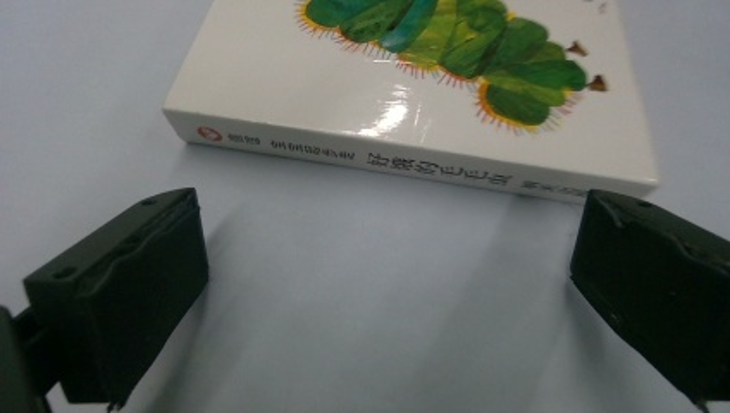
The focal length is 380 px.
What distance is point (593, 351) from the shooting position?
0.094 meters

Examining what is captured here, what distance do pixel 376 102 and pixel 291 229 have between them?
0.140 feet

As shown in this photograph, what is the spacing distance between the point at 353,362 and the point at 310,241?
0.108 ft

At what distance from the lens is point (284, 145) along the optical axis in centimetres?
10.8

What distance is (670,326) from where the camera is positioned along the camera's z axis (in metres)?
0.063

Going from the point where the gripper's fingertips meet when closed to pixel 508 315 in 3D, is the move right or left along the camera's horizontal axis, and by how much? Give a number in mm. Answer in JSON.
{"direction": "right", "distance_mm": 27}

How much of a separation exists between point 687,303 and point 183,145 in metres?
0.125

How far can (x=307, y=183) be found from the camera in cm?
11.0

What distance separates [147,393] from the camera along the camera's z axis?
86 mm

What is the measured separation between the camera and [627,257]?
0.229ft

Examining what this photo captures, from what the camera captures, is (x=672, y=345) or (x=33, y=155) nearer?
(x=672, y=345)

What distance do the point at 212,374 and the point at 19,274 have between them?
5.7 cm

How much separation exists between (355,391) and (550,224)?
0.071m

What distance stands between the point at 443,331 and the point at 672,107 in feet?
0.375

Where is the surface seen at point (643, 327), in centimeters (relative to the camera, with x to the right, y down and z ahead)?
(5.1, 2.2, 6.8)

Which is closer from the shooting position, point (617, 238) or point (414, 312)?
point (617, 238)

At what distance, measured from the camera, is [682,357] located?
61 mm

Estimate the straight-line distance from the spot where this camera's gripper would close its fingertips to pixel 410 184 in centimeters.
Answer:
0.9

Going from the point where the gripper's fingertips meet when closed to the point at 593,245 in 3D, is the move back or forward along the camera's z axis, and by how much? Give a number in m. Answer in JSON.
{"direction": "back", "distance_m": 0.035}

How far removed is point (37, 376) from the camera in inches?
2.06

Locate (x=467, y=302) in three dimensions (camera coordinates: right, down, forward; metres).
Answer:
(0.027, 0.025, 0.098)

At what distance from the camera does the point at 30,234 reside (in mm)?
99

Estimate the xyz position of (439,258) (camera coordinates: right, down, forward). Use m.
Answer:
(0.020, 0.014, 0.103)

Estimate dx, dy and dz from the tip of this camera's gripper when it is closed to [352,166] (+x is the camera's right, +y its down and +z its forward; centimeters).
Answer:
(-1.4, -1.4, -0.1)

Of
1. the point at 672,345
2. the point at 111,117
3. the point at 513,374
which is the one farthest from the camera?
the point at 111,117

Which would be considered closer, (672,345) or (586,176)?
(672,345)

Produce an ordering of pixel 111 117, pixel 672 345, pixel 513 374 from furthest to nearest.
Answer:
pixel 111 117
pixel 513 374
pixel 672 345
